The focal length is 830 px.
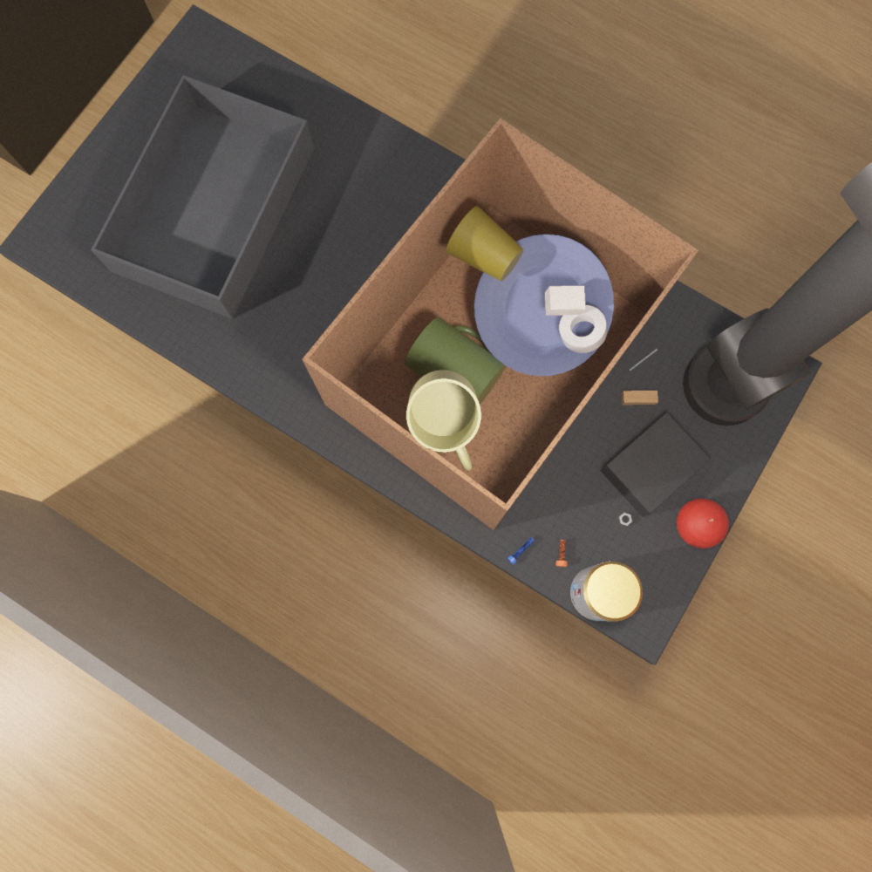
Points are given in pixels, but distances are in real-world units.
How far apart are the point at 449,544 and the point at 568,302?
84.8 centimetres

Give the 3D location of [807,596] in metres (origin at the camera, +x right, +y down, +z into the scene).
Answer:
(0.795, 0.344, 1.772)

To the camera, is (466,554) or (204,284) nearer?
(204,284)

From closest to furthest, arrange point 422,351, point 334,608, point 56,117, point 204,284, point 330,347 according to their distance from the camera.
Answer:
point 330,347 < point 422,351 < point 204,284 < point 334,608 < point 56,117

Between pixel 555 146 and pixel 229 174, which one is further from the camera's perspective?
pixel 555 146

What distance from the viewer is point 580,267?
1108 mm

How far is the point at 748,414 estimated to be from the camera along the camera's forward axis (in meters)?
1.16

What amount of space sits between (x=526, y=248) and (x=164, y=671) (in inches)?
29.25

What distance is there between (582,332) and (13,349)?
1.39m

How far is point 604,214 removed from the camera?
1.07 m

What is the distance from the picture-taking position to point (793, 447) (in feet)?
6.04

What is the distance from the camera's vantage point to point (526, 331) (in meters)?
1.14

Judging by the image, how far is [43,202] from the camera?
4.142 ft

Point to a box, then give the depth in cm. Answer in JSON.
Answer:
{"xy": [655, 465], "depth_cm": 113.5}

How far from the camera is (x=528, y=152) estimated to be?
3.490ft

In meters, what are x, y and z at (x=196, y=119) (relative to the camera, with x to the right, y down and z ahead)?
(-0.373, -0.492, 1.290)

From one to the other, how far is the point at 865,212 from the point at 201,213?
3.078 feet

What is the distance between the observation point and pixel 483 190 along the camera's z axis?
3.859 ft

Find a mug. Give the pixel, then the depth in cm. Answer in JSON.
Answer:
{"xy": [455, 356], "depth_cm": 112.3}
